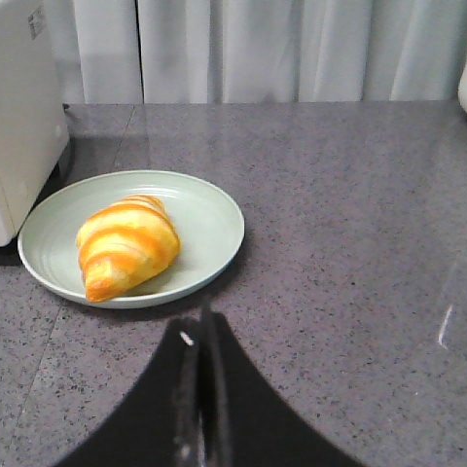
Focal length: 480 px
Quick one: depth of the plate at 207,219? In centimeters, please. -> approximately 45.6 cm
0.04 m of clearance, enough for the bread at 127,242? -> no
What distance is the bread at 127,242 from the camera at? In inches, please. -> approximately 14.0 in
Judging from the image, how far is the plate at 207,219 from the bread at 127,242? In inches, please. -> approximately 4.7 in
